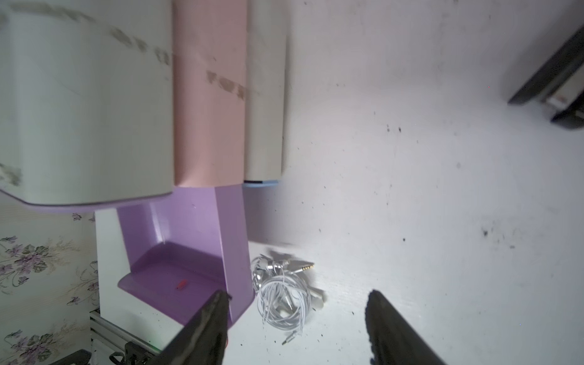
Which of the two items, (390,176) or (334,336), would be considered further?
(334,336)

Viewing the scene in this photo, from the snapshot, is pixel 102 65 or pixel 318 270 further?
pixel 318 270

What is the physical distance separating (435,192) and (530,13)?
0.160 m

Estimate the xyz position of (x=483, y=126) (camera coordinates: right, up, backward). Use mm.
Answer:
(179, 49, -196)

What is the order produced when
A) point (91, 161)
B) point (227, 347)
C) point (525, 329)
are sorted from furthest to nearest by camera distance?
1. point (227, 347)
2. point (525, 329)
3. point (91, 161)

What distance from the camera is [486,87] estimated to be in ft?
0.636

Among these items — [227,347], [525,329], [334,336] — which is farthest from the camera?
[227,347]

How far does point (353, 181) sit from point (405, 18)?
170 mm

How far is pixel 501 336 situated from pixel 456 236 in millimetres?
90

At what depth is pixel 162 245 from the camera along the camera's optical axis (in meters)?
0.311

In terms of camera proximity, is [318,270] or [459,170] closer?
[459,170]

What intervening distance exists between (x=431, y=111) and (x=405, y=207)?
9.6 cm

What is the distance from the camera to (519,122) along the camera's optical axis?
185 millimetres

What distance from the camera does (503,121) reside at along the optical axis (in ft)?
0.621

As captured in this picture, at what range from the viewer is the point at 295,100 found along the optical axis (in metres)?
0.283

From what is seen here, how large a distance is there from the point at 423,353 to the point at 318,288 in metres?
0.231

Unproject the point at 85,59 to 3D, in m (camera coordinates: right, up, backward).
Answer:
(-0.099, 0.055, -0.101)

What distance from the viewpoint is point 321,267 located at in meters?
0.274

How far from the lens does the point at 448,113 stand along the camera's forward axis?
0.682 feet

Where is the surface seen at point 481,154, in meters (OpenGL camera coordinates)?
(0.178, 0.025, -0.197)

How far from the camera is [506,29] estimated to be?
0.187 metres

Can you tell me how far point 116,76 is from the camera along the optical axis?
110 millimetres

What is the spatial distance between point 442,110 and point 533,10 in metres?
0.095
